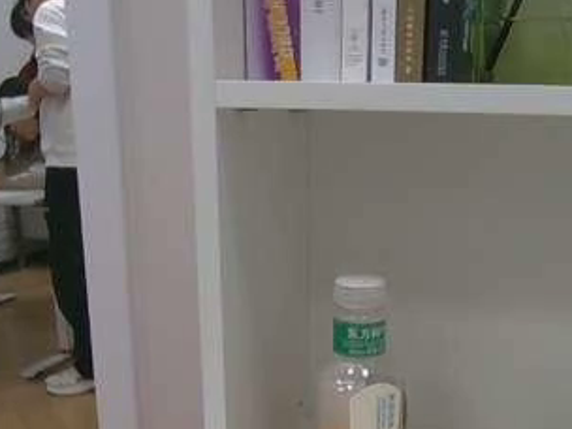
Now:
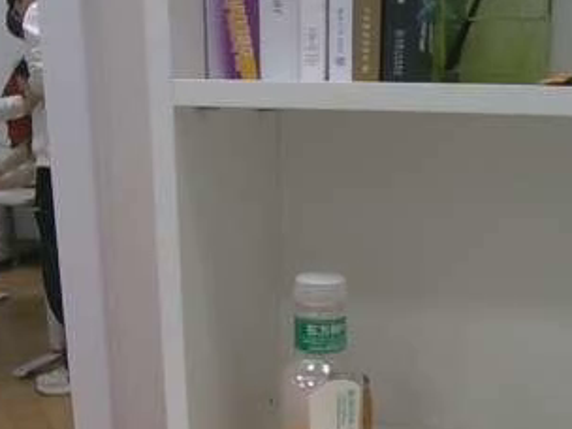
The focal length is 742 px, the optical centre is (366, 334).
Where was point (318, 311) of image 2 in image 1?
[359, 314]
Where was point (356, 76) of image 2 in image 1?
[399, 77]
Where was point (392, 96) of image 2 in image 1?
[434, 97]
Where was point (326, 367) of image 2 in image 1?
[366, 371]
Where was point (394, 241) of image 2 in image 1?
[425, 243]
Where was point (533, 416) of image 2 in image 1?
[564, 419]
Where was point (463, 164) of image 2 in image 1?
[496, 165]
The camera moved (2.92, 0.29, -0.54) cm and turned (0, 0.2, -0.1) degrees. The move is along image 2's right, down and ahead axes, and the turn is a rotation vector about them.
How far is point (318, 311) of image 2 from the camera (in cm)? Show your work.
In image 1: (359, 314)
Lens distortion: small
Without the rotation = (359, 314) rotated by (0, -0.2, 0.1) degrees = (356, 314)
Disparity in x = 356 − 318 = 38 px
Pixels from centre = 356 − 366 = -10 px
Depth = (focal length × move right − pixels from centre × move ahead) ÷ disparity = (742 × 2.92 − (-10) × (-0.54)) ÷ 38 = (2166.64 − 5.4) ÷ 38 = 2161.24 ÷ 38 = 56.9 cm
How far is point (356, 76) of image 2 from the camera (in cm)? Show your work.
In image 1: (399, 77)
Lens distortion: small
Without the rotation = (399, 77) rotated by (0, -0.2, 0.1) degrees = (397, 77)
Disparity in x = 397 − 356 = 41 px
Pixels from centre = 397 − 366 = 31 px
Depth = (focal length × move right − pixels from centre × move ahead) ÷ disparity = (742 × 2.92 − 31 × (-0.54)) ÷ 41 = (2166.64 − (-16.74)) ÷ 41 = 2183.38 ÷ 41 = 53.3 cm
